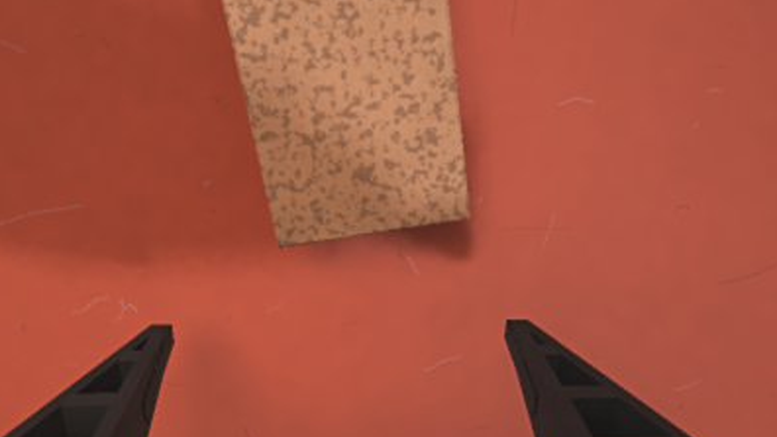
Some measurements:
Q1. fingers -> the box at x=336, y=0: lateral, vertical, depth?
A: 0.0 cm to the left, 8.0 cm up, 0.1 cm back
B: 0.0 cm to the left, 8.0 cm down, 0.1 cm back
A1. A

Q2. How far is the surface at x=460, y=410 laterally from where the fingertips are?
A: 3.7 cm to the right
B: 3.7 cm to the left
A2. A

Q3. In the eye-in-hand camera, how far vertically is the surface at x=460, y=410 from the gripper's approach line?
A: 4.7 cm up
B: 4.7 cm down
A3. B

Q4. remaining fingertip advance to the surface at x=460, y=410 (centimetres)?
A4. 1.9 cm.

